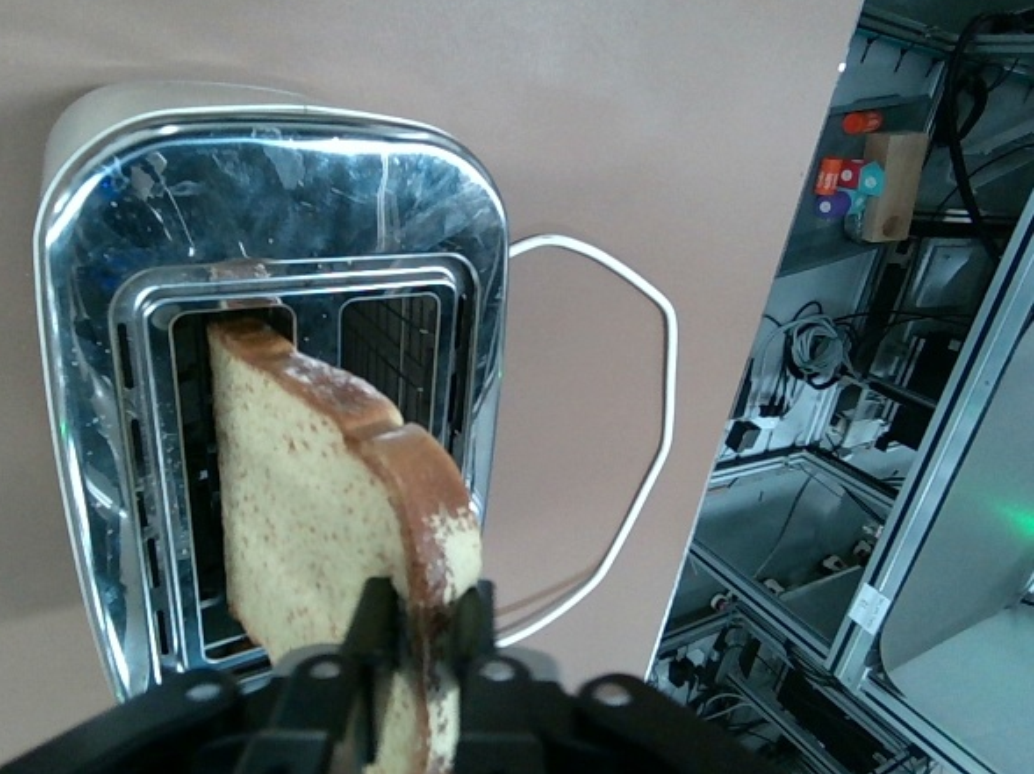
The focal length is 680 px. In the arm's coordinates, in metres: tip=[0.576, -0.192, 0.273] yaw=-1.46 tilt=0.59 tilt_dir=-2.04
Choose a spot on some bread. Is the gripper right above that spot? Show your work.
Bread: pixel (323, 530)
Going straight down, the gripper lands at: (213, 304)
Error right in the image ≈ -0.015 m (as if seen from straight overhead; perspective puts the point's pixel right of the landing spot)
Error up in the image ≈ 0.011 m (as if seen from straight overhead; perspective puts the point's pixel below the landing spot)
Image right, in the arm's axes = (cos(yaw), sin(yaw)) = (cos(-1.46), sin(-1.46)) = (0.111, -0.994)
Image up, in the arm's axes = (-sin(yaw), cos(yaw)) = (0.994, 0.111)
Move = error right * image right + error up * image up = -0.015 * (0.111, -0.994) + 0.011 * (0.994, 0.111) = (0.009, 0.016) m
Goal = tip + move = (0.576, -0.192) + (0.009, 0.016) = (0.585, -0.176) m
Distance to move = sqrt(0.009^2 + 0.016^2) = 0.018 m
Lined up (within 0.02 m)? 0.018 < 0.02, so yes
